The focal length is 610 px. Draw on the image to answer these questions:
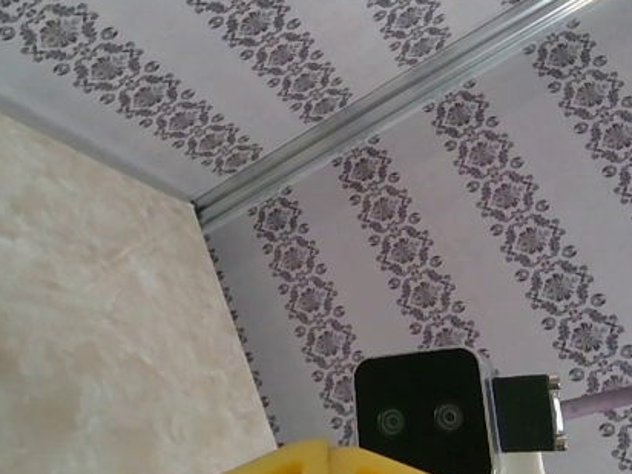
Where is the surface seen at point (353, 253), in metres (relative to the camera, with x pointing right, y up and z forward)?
(0.047, -0.021, 0.752)

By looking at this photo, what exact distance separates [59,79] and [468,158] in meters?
0.452

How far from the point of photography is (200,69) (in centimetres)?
62.0

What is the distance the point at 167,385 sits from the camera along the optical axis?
522mm

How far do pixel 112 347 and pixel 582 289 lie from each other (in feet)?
1.559

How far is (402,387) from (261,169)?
636mm

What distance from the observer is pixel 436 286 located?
0.702 metres

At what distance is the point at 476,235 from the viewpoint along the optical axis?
2.288ft

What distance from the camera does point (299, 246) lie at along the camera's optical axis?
0.784 metres

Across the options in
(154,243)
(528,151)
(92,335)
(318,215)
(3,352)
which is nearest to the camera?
(3,352)

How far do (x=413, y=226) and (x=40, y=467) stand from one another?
490 mm

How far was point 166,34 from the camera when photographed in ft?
1.846

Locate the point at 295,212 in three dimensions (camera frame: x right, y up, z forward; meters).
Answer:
(-0.027, 0.032, 0.797)

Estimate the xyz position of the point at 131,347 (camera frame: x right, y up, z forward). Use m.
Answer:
(-0.155, -0.093, 0.505)

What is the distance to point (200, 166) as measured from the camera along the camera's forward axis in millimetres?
763

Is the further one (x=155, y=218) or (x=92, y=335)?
(x=155, y=218)

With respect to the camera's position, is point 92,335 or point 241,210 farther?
point 241,210

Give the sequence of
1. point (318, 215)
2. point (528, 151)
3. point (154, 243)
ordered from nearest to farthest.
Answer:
1. point (154, 243)
2. point (528, 151)
3. point (318, 215)

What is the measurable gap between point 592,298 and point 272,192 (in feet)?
1.362

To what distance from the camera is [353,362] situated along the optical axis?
718 millimetres

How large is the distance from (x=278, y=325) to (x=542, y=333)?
12.48 inches

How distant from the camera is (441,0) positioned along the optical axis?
66.4 cm

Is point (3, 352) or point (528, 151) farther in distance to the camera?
point (528, 151)
